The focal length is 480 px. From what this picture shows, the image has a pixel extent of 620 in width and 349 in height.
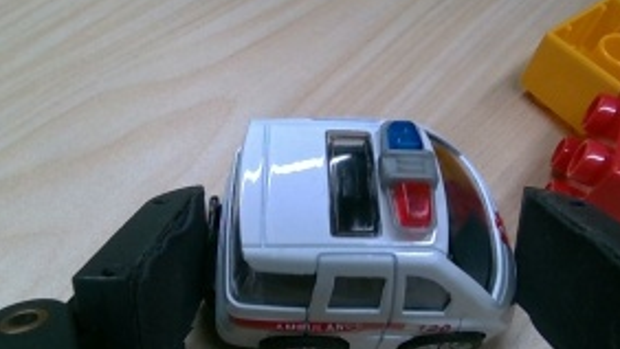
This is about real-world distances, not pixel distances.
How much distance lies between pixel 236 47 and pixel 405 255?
0.334 ft

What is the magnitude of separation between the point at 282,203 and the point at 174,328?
0.026 meters

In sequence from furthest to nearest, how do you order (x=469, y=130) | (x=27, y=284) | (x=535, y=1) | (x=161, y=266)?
(x=535, y=1), (x=469, y=130), (x=27, y=284), (x=161, y=266)

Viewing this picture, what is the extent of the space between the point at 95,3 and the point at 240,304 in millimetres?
128

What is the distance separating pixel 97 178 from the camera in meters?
0.124

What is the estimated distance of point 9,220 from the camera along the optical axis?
0.117m

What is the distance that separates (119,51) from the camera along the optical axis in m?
0.149

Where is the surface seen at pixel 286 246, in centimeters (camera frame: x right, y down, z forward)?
(-0.4, 1.1, 7.5)

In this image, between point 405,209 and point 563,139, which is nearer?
point 405,209

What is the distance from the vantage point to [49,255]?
0.368 feet

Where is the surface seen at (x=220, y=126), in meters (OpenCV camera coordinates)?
(-0.025, -0.013, 0.135)

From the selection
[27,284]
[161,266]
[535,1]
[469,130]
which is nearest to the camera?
[161,266]

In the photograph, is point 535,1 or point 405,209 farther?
point 535,1

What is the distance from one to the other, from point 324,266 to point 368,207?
0.013 meters

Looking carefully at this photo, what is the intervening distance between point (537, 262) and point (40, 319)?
0.078 meters

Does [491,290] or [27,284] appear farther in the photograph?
[27,284]

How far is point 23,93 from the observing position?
13.8cm

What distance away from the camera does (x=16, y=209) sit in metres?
0.118

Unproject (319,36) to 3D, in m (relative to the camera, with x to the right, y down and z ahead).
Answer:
(0.003, -0.045, 0.157)

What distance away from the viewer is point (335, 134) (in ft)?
0.294

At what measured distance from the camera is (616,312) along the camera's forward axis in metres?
0.064

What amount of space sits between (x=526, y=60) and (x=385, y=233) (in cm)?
10.8

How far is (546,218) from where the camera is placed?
0.262 feet
